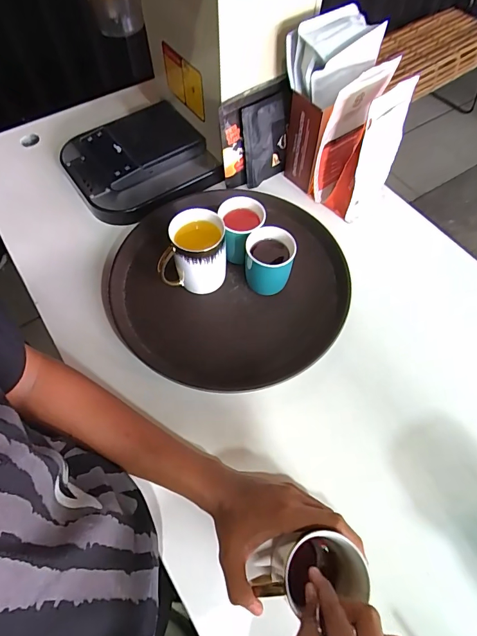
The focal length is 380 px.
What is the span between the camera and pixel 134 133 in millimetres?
656

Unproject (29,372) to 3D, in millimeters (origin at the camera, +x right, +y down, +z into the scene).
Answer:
(-205, 54, 375)

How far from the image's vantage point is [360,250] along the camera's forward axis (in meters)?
0.611

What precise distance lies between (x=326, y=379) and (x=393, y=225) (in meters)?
0.329

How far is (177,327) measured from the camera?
0.535 meters

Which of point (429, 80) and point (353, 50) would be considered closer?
point (353, 50)

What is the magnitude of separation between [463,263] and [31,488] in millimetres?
658

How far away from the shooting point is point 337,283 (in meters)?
0.562

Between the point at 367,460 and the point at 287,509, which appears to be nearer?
the point at 287,509

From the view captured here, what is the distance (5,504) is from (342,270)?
0.499 metres

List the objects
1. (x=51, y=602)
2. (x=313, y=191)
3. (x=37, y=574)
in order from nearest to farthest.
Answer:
(x=37, y=574), (x=51, y=602), (x=313, y=191)

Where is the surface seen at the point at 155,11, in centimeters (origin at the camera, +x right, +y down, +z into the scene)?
(-11.4, -42.1, 52.2)

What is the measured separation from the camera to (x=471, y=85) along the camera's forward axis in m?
2.073

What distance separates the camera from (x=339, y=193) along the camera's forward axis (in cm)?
62.1

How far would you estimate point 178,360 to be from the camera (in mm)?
508

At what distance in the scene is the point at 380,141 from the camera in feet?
1.804

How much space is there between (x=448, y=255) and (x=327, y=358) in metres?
0.312

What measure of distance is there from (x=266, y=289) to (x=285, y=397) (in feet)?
0.521

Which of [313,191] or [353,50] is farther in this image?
[313,191]

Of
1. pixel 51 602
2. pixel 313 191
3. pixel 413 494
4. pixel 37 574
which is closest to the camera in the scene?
pixel 37 574

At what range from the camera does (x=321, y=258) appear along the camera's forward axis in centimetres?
58.9

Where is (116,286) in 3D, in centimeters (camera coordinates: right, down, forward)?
(-17.9, -4.7, 56.0)

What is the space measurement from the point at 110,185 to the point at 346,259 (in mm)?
388
